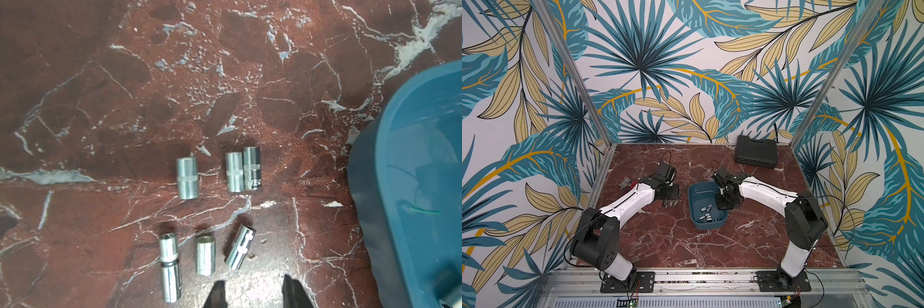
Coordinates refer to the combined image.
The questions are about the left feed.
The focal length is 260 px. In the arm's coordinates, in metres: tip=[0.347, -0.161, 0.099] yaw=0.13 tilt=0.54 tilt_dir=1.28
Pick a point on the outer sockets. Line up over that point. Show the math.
Outer sockets: pixel (205, 255)
Going straight down, the gripper lands at: (226, 225)
Gap right in the picture: about -0.014 m
Gap up in the picture: about -0.013 m
Picture right, in the arm's axes = (cos(yaw), sin(yaw)) = (cos(0.13), sin(0.13)) = (0.992, 0.130)
Picture up, in the arm's axes = (-sin(yaw), cos(yaw)) = (-0.130, 0.992)
Move = gap right * picture right + gap up * picture up = -0.014 * (0.992, 0.130) + (-0.013) * (-0.130, 0.992) = (-0.012, -0.015) m
Target = tip + move = (0.347, -0.161) + (-0.012, -0.015) = (0.335, -0.176) m
Length of the move = sqrt((-0.012)^2 + (-0.015)^2) = 0.019 m
Lined up before moving (within 0.02 m)? 0.019 < 0.02, so yes
